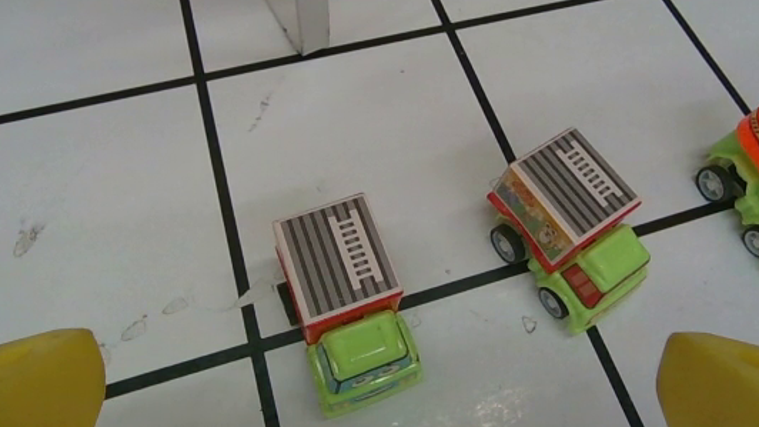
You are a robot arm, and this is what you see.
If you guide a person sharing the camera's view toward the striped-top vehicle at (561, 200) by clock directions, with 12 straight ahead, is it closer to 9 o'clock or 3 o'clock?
3 o'clock

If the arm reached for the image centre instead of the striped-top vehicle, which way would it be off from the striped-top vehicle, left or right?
left

